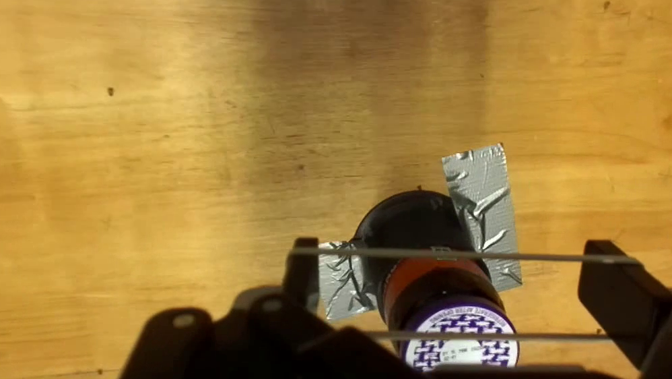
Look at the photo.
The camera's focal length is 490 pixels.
### Depth of pixel column 13, row 311 from the viewer? (in inches) Digits only.
16.0

### 5.4 inches — is pixel column 468, row 285 closer than that to the camera?
no

### Give the depth of pixel column 332, row 295 relative to the camera. (in inches) Digits only.
16.0

### Can you tell how far pixel column 638, row 348 is from the camera? (in inches) Digits only.
5.0

